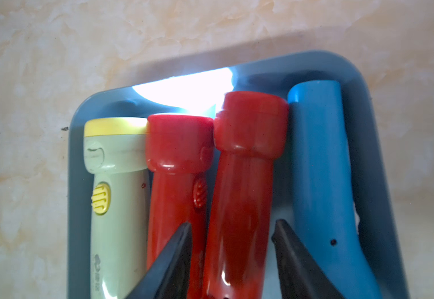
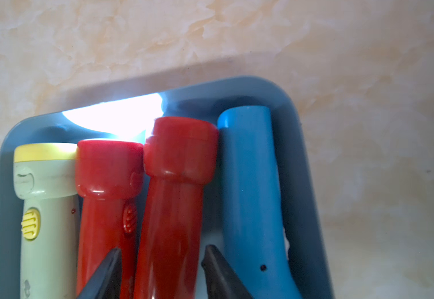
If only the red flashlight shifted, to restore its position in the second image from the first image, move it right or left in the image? Left.
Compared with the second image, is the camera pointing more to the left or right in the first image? Left.
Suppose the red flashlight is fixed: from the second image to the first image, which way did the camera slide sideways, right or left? Left.
